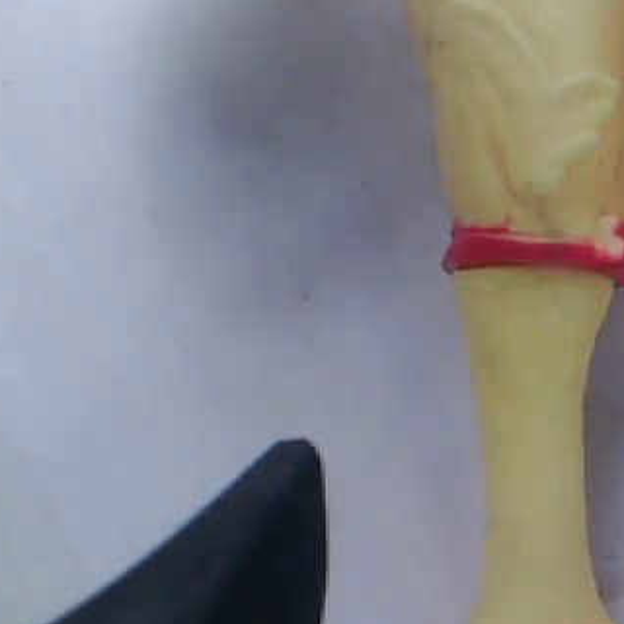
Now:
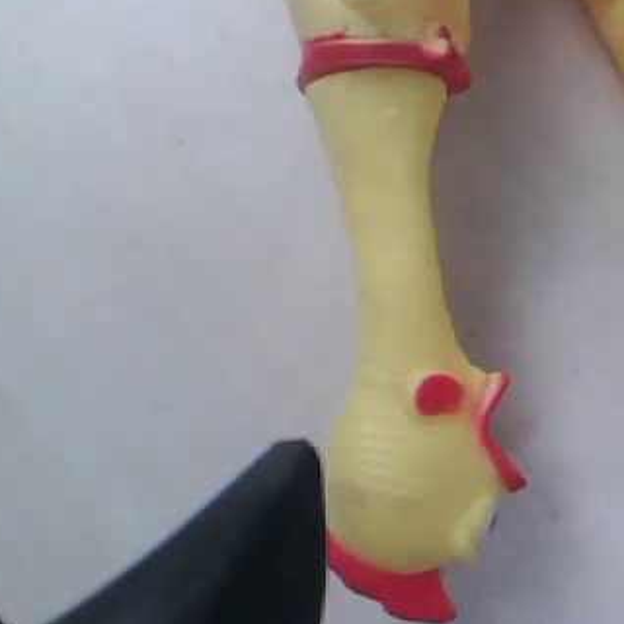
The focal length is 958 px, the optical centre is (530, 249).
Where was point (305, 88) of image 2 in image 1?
[450, 271]
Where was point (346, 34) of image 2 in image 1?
[509, 228]
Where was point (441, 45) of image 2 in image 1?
[618, 246]
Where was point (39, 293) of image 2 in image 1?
[137, 452]
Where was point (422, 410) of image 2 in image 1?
out of view
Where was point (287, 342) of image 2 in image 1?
[398, 541]
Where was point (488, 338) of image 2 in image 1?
out of view
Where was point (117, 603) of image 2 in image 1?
on the gripper
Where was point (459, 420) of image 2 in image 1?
out of view
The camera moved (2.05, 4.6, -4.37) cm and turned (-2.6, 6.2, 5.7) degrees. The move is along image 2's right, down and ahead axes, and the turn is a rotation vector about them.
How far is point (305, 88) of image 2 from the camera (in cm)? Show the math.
Match in image 1: (450, 271)
Lens distortion: small
Without the rotation = (450, 271) rotated by (2.6, -6.2, -5.7) degrees = (345, 241)
Parallax in y = 241 - 88 = 153 px
Pixels from centre = 241 - 249 = -8 px
Depth = (focal length · move down - pixels from centre · move ahead) / parallax = (958 · 4.6 - (-8) · (-4.37)) / 153 = (4406.8 - 34.96) / 153 = 4371.84 / 153 = 28.6 cm
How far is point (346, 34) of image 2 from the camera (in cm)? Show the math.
Match in image 1: (509, 228)
Lens distortion: small
Without the rotation = (509, 228) rotated by (2.6, -6.2, -5.7) degrees = (400, 192)
Parallax in y = 192 - 34 = 158 px
Pixels from centre = 192 - 249 = -57 px
Depth = (focal length · move down - pixels from centre · move ahead) / parallax = (958 · 4.6 - (-57) · (-4.37)) / 158 = (4406.8 - 249.09) / 158 = 4157.71 / 158 = 26.3 cm
